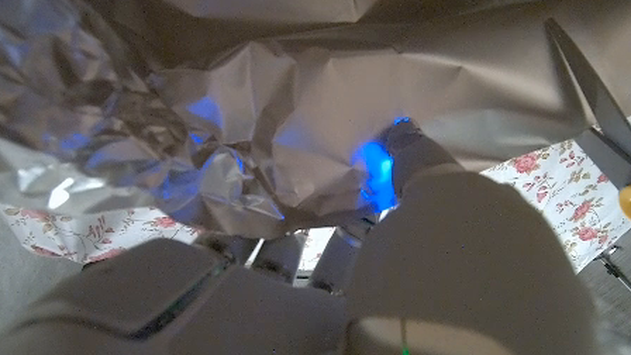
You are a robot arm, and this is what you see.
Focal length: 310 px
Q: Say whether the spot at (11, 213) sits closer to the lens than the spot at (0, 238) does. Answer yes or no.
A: Yes.
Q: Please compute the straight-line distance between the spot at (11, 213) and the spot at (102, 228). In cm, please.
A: About 16.7 cm.
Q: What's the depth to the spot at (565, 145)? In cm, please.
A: About 73.8 cm.
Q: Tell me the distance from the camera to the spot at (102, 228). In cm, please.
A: About 79.3 cm.
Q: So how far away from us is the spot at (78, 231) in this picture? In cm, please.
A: About 82.1 cm.
